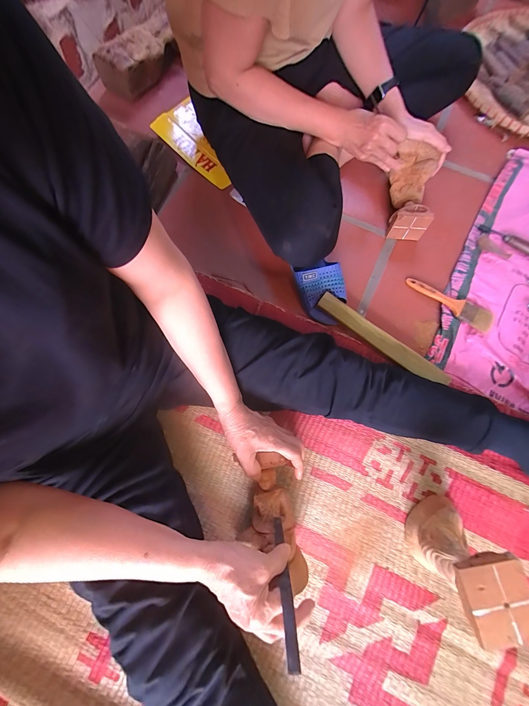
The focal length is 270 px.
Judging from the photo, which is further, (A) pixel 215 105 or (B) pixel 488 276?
(B) pixel 488 276

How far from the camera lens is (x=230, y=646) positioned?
0.356 meters

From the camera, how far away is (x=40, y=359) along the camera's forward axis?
198 mm

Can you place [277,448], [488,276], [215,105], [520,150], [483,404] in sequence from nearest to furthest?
[277,448] < [483,404] < [215,105] < [488,276] < [520,150]

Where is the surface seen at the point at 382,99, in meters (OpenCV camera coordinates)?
(0.233, -0.499, 0.517)

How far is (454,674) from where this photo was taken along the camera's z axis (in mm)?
396

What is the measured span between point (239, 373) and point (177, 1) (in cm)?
59.1

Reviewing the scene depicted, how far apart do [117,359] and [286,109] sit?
0.522 meters

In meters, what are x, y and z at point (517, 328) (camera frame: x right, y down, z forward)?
(0.503, -0.048, 0.519)

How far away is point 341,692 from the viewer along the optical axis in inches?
15.58

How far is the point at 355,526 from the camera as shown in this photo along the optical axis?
0.451 metres

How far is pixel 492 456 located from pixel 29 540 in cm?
66.5

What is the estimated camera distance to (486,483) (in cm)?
45.2

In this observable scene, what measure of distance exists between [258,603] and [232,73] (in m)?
0.716

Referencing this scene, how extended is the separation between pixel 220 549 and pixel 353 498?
255 millimetres

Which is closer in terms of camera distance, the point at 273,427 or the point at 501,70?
the point at 273,427

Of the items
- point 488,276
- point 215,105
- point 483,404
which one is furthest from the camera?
point 488,276

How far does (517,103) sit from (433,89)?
0.284m

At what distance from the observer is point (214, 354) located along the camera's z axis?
0.378m

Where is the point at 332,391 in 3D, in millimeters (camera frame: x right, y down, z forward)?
(104, 59, 403)

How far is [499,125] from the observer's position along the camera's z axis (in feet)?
2.055

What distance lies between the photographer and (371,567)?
43.4cm

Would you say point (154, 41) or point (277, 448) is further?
point (154, 41)
